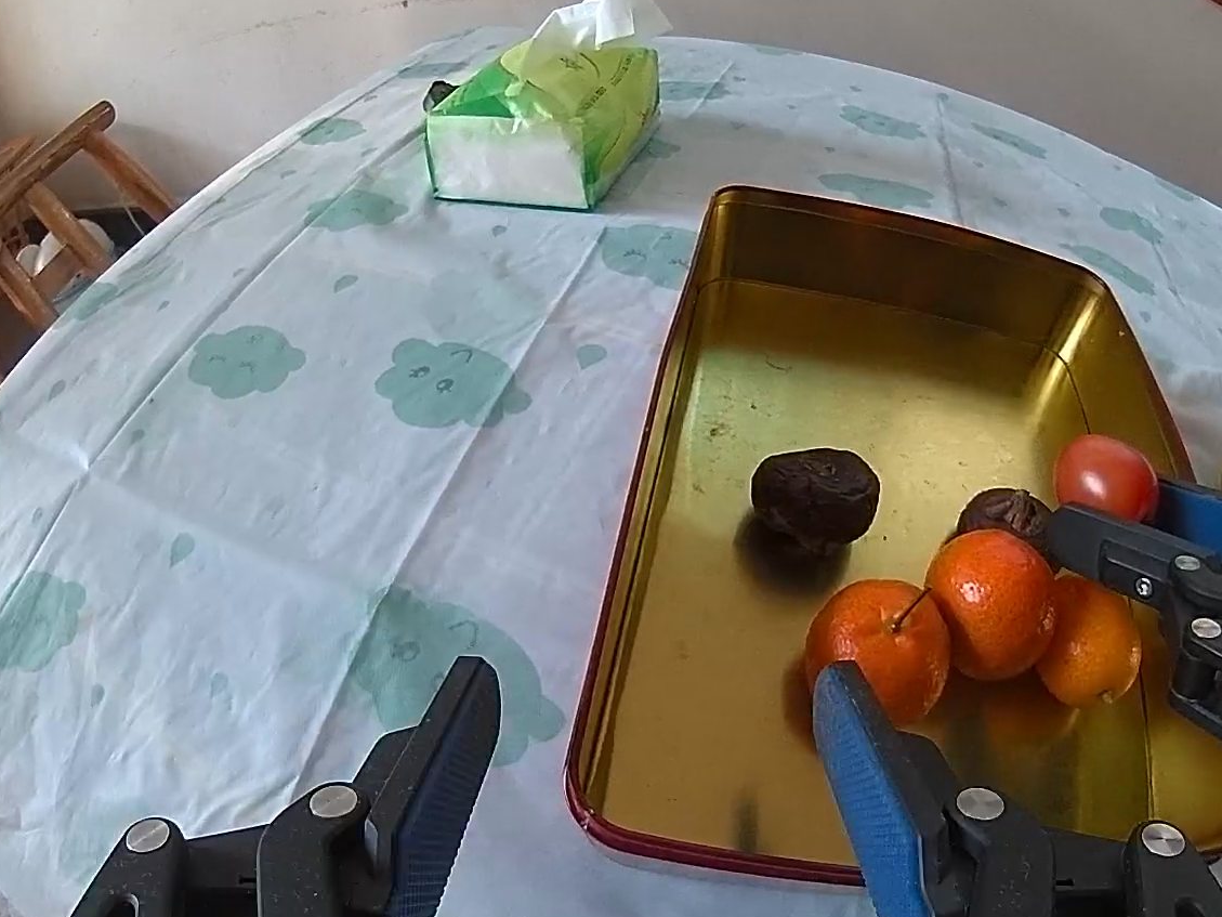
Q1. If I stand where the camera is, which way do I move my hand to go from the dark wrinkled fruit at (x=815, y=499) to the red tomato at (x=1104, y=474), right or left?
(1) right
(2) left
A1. (1) right

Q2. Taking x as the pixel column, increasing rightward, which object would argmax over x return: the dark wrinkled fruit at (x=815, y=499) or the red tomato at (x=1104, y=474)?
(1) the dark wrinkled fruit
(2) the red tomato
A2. (2) the red tomato

